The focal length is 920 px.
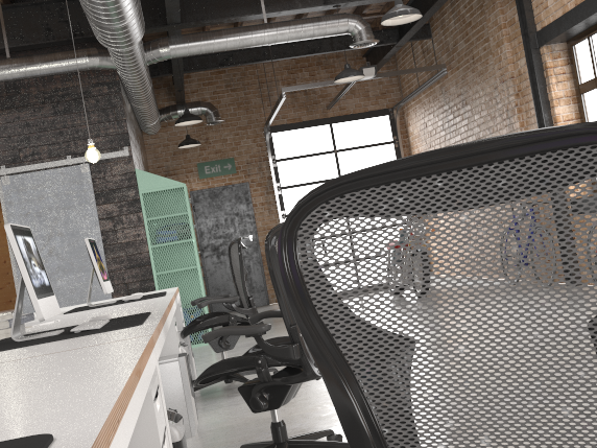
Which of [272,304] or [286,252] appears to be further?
[272,304]

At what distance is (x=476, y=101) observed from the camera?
12053mm

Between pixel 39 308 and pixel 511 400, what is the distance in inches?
114

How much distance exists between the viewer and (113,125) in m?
10.5

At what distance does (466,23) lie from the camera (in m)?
11.9

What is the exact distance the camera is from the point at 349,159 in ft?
52.1

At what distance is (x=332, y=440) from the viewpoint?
4357mm

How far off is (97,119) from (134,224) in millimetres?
1235

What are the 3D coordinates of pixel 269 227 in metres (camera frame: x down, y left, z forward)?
(0.05, 0.48, 15.68)

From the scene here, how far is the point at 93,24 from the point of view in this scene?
796 cm

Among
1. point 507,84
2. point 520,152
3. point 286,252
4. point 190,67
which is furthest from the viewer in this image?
point 190,67

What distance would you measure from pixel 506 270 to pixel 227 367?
2.78 m

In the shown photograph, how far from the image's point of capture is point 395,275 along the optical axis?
129 cm

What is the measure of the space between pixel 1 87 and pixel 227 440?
6.64m

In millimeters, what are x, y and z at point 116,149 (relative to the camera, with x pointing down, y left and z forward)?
(-830, 2033, 10467)

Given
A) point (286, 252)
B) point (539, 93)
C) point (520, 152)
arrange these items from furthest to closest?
point (539, 93) > point (286, 252) > point (520, 152)

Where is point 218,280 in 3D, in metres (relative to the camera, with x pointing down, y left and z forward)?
(0.94, 1.33, 15.51)

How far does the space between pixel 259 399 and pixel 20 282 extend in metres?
1.12

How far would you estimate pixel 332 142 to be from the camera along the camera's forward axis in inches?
625

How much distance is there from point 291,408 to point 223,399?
3.17ft

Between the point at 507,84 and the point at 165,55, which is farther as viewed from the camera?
the point at 507,84

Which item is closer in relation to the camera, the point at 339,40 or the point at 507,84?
the point at 507,84

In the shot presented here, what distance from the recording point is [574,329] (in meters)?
1.14
